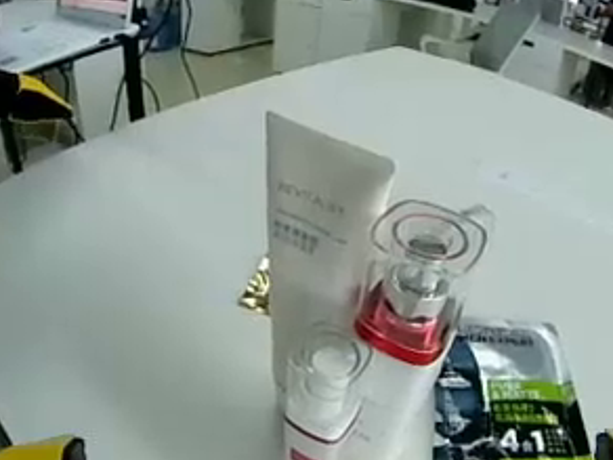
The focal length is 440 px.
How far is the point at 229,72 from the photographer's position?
3.169m

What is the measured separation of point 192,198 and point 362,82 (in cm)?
50.2

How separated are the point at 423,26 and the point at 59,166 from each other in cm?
266.0

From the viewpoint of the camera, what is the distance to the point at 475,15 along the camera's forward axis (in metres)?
2.125

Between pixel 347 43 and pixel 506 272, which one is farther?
pixel 347 43

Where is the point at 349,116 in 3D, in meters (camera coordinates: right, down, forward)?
(0.066, -0.178, 0.679)

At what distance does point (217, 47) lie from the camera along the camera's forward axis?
3.547 m

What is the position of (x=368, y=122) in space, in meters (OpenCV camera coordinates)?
(0.093, -0.165, 0.666)

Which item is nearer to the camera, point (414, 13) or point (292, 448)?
point (292, 448)

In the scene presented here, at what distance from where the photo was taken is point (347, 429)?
17.8cm

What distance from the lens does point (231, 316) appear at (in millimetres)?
336

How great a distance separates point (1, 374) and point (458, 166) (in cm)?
56.0

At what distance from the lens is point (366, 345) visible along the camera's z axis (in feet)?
0.572

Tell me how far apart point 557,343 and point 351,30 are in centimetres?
260.5

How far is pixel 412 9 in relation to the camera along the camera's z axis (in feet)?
8.382

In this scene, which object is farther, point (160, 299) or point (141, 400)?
point (160, 299)

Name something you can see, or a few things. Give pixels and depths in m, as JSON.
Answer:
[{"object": "tall white tube", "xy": [318, 234], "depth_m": 0.179}, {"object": "dark sachet", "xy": [513, 416], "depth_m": 0.260}, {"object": "red collar", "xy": [402, 328], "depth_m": 0.163}]

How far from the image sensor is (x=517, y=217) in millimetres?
472
